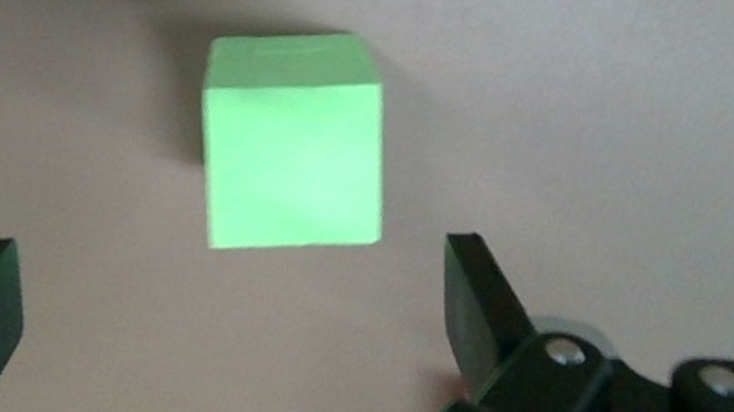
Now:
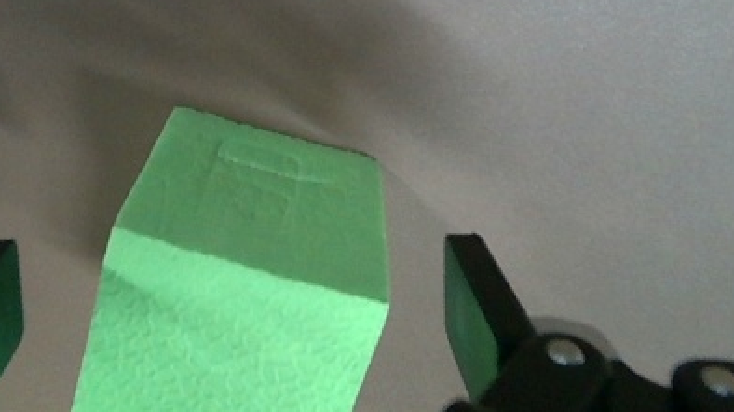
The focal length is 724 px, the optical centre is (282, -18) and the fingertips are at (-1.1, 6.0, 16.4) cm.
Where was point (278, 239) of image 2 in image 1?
[306, 77]
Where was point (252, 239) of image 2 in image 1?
[289, 77]
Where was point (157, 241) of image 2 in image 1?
[233, 89]
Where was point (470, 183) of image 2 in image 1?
[429, 41]
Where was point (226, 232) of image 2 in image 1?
[272, 77]
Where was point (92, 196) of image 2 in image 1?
[171, 104]
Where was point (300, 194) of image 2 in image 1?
[310, 56]
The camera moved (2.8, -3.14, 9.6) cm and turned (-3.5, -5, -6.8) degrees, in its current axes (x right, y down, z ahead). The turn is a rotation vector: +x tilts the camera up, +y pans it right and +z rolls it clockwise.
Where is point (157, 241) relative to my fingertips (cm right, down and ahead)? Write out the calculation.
In image 1: (233, 89)
Lens distortion: small
Corrected for the turn = (233, 89) rotated by (3.5, 5, 6.8) degrees = (287, 41)
Shift in y = 41 - 241 = -200 px
Pixels from centre = 41 - (-18) = 59 px
Depth = (focal length · move down - pixels from centre · move ahead) / shift = (724 · (-3.14) - 59 · 9.6) / (-200) = (-2273.36 - 566.4) / (-200) = -2839.76 / (-200) = 14.2 cm
Right of the camera = (x - centre x) · depth / focal length = (157 - 282) · 14.2 / 724 = -2.5 cm
Down from the camera = (y - centre y) · depth / focal length = (241 - (-18)) · 14.2 / 724 = 5.1 cm
Offset = (right, down, depth) - fingertips = (-2.5, 5.1, 14.2) - (-1.1, 6.0, 16.4) = (-1.4, -0.9, -2.2) cm
Between the fingers? maybe
